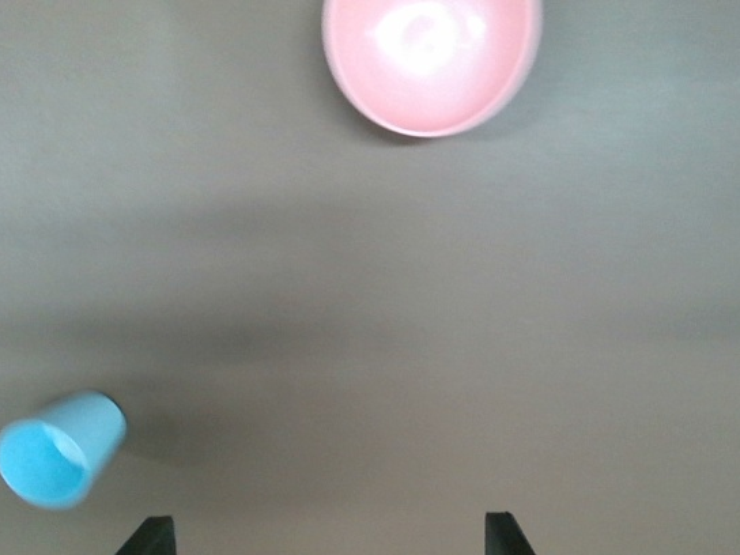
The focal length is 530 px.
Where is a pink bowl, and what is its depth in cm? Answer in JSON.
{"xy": [426, 67], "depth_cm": 38.5}
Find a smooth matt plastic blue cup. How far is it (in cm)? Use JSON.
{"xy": [55, 452], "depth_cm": 47.2}
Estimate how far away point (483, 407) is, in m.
0.473
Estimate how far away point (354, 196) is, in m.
0.424
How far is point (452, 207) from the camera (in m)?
0.422
